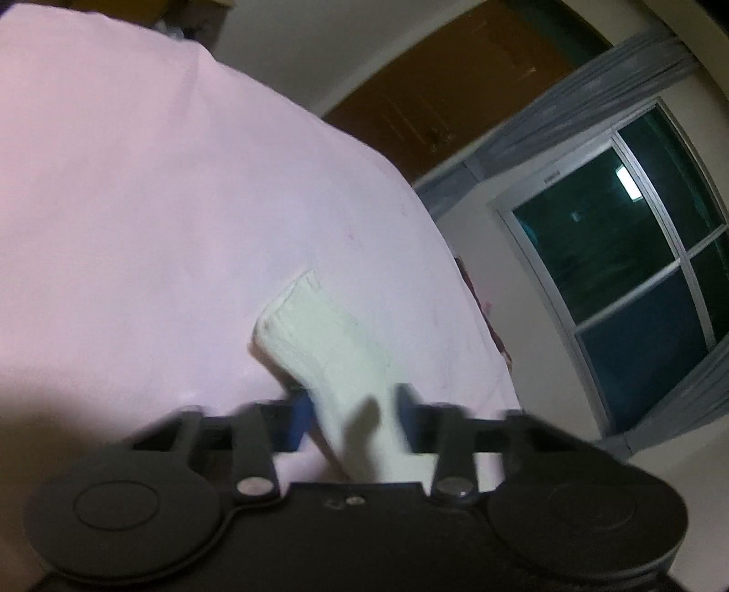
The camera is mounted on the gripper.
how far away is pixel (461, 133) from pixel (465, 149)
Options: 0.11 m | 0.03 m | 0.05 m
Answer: 0.11 m
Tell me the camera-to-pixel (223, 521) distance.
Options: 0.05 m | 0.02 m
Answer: 0.05 m
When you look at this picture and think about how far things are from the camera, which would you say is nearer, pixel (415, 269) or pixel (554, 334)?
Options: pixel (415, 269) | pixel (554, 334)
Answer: pixel (415, 269)
